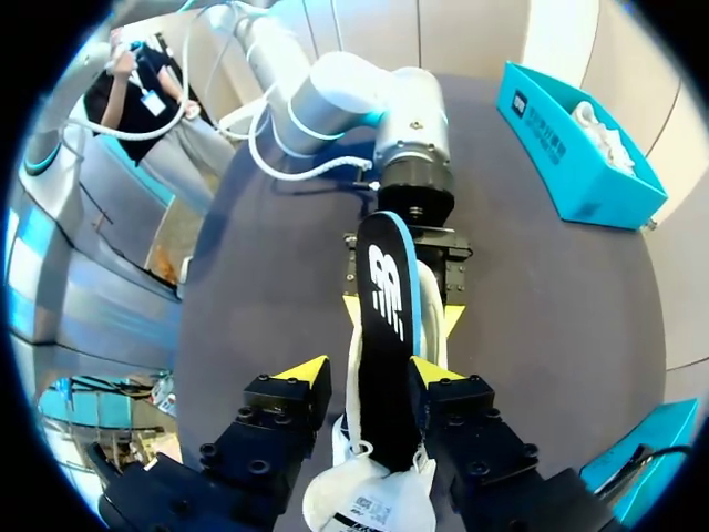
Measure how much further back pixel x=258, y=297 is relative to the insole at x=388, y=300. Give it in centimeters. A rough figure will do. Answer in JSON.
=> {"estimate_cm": 15}
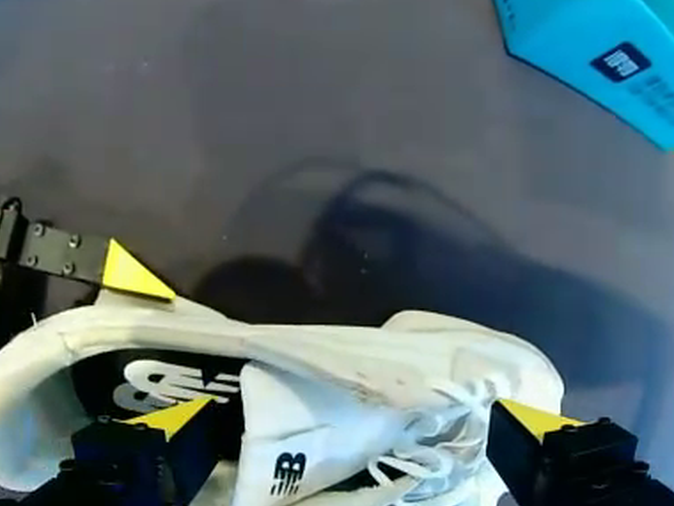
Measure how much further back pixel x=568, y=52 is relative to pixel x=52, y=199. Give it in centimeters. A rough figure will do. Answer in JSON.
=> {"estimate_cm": 10}
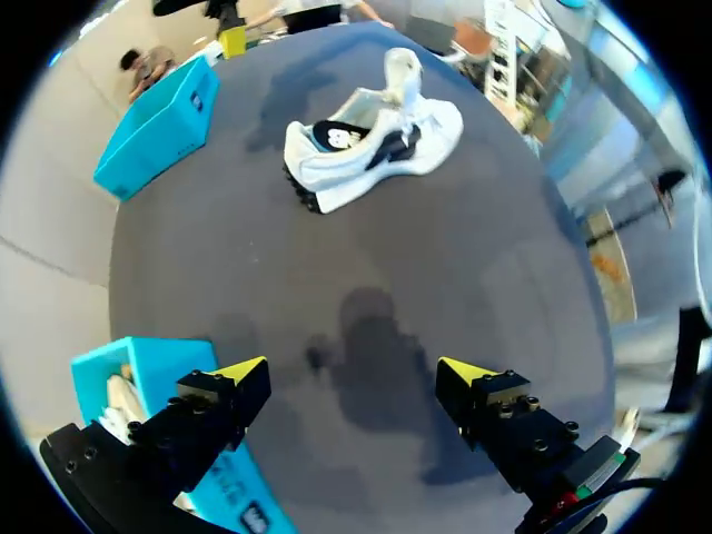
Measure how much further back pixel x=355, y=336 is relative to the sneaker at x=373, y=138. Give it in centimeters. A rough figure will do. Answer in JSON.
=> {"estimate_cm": 4}
